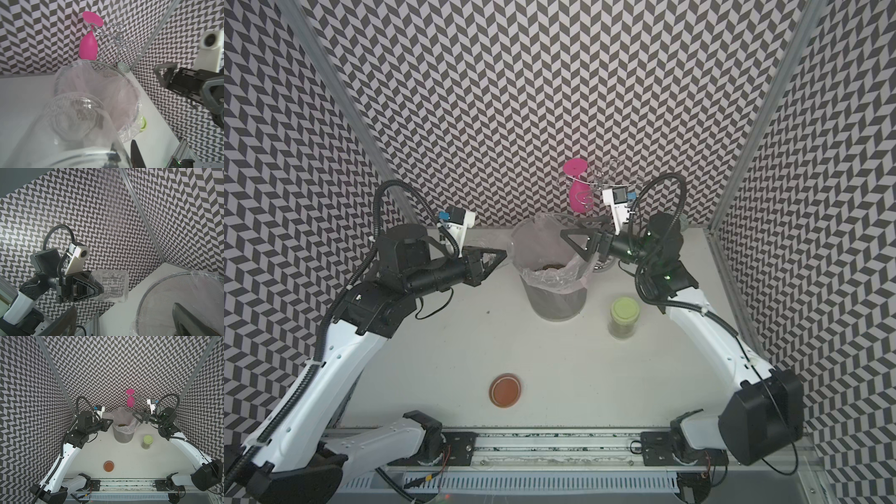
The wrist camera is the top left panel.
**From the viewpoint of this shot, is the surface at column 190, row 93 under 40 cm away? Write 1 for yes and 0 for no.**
1

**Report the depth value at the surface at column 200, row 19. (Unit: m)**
0.508 m.

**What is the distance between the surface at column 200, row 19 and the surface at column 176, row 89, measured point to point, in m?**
Close to 0.560 m.

